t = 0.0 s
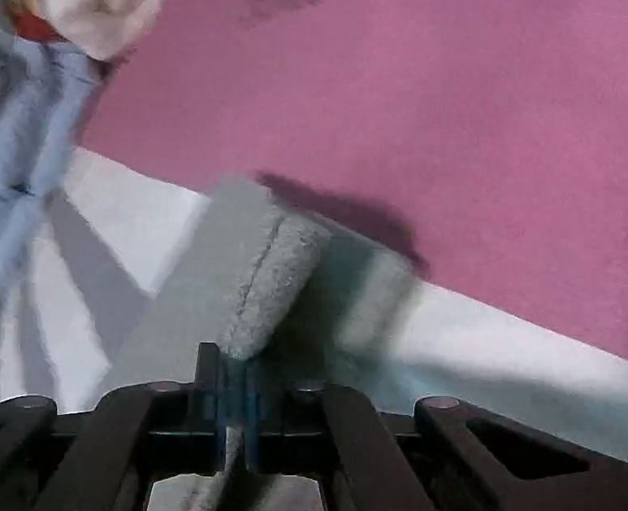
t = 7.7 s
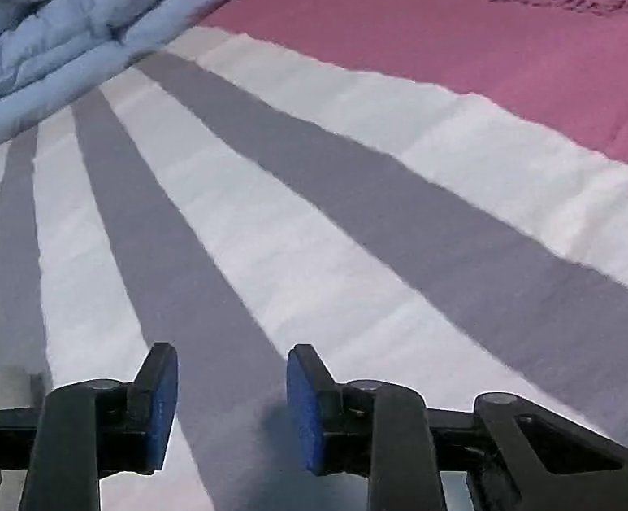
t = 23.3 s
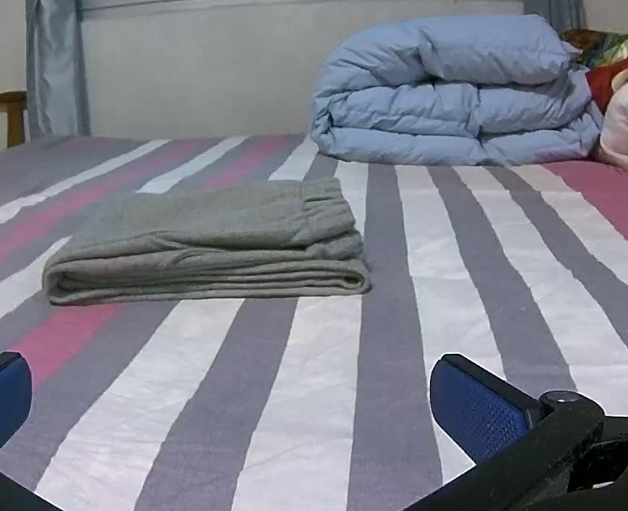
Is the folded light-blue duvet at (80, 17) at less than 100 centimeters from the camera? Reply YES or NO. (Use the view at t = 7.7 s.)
YES
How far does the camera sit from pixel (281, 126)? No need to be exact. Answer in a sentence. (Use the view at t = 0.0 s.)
Measured from the camera, pixel (281, 126) is 32 centimeters away.
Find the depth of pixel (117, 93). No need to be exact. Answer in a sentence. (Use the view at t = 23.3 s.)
Pixel (117, 93) appears at a camera distance of 192 centimeters.
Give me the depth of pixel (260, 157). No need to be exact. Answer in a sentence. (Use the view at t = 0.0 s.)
Pixel (260, 157) sits 32 centimeters from the camera.
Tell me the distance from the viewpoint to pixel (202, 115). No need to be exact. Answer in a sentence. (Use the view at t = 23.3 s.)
The estimated depth of pixel (202, 115) from the camera is 194 centimeters.
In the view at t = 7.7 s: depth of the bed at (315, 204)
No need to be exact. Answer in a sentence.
Measured from the camera, the bed at (315, 204) is 31 centimeters away.
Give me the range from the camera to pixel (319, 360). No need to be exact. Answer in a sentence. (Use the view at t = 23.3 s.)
Pixel (319, 360) sits 41 centimeters from the camera.
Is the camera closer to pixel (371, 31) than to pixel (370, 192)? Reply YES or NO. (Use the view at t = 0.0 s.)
NO
